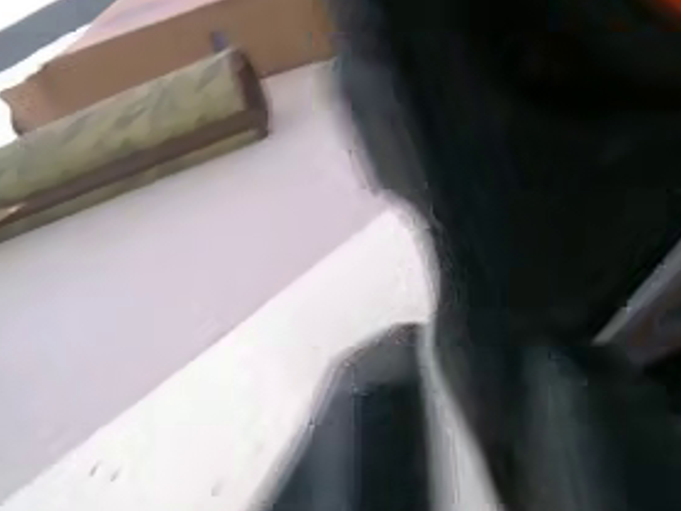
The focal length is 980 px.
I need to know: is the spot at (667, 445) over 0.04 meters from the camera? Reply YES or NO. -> YES
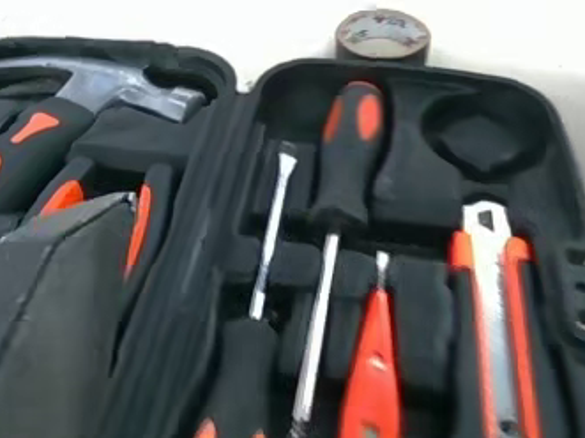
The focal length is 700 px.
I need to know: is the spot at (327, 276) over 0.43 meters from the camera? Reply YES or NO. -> NO
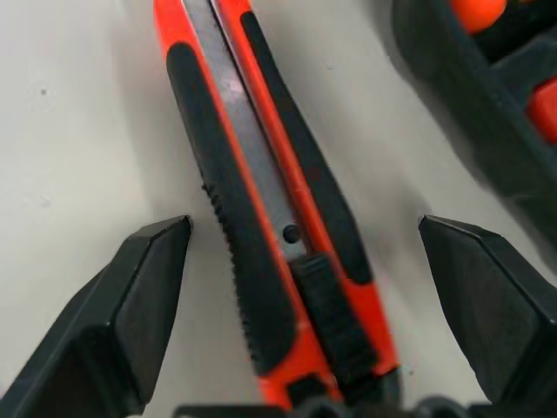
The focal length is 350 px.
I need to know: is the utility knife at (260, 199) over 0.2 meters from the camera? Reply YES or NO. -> NO
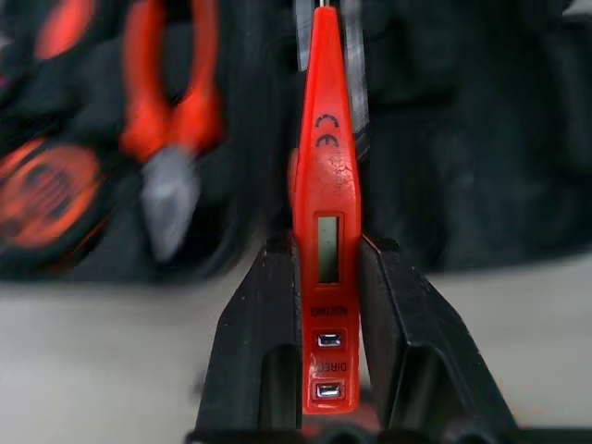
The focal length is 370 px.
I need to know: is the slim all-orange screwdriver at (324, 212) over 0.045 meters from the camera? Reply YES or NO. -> YES
